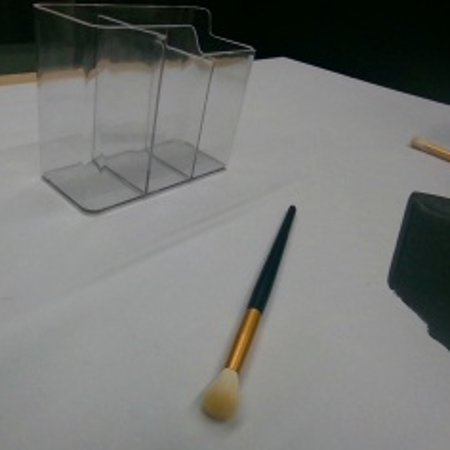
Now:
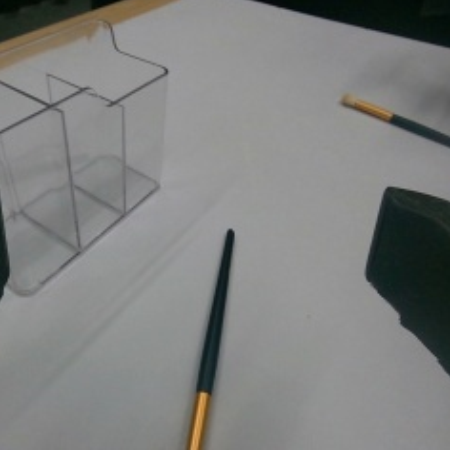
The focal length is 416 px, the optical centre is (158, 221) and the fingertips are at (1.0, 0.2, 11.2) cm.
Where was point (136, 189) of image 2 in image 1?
[204, 165]
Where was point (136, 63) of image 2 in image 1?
[225, 45]
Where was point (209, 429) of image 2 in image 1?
[255, 345]
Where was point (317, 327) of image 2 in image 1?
[375, 292]
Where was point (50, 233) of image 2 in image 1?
[120, 178]
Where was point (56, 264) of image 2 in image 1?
[122, 198]
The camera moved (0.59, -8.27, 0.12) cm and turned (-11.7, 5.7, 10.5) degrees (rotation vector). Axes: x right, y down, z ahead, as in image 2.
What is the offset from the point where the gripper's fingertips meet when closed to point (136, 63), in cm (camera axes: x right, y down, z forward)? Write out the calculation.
Match in image 1: (225, 45)
Lens distortion: small
Without the rotation = (225, 45) rotated by (11.7, -5.7, -10.5) degrees = (144, -71)
Shift in y = -71 − 63 = -134 px
Pixels from centre = -71 − 221 = -292 px
Depth = (focal length × move down − pixels from centre × move ahead) ÷ shift = (416 × (-8.27) − (-292) × 0.12) ÷ (-134) = (-3440.32 − (-35.04)) ÷ (-134) = -3405.28 ÷ (-134) = 25.4 cm
Right of the camera = (x − centre x) × depth ÷ focal length = (136 − 158) × 25.4 ÷ 416 = -1.3 cm
Down from the camera = (y − centre y) × depth ÷ focal length = (63 − 221) × 25.4 ÷ 416 = -9.6 cm
Offset = (right, down, depth) − fingertips = (-1.3, -9.6, 25.4) − (1.0, 0.2, 11.2) = (-2.3, -9.8, 14.2) cm
Would closing now pinch that exact spot? no
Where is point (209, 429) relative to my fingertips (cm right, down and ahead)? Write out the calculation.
Match in image 1: (255, 345)
Lens distortion: small
Without the rotation = (255, 345) rotated by (11.7, -5.7, -10.5) degrees = (222, 241)
Shift in y = 241 − 429 = -188 px
Pixels from centre = 241 − 221 = 20 px
Depth = (focal length × move down − pixels from centre × move ahead) ÷ shift = (416 × (-8.27) − 20 × 0.12) ÷ (-188) = (-3440.32 − 2.4) ÷ (-188) = -3442.72 ÷ (-188) = 18.3 cm
Right of the camera ≈ 2.3 cm
Down from the camera ≈ 9.3 cm
Offset = (right, down, depth) − fingertips = (2.3, 9.3, 18.3) − (1.0, 0.2, 11.2) = (1.3, 9.1, 7.1) cm
Would closing now pinch that exact spot? no
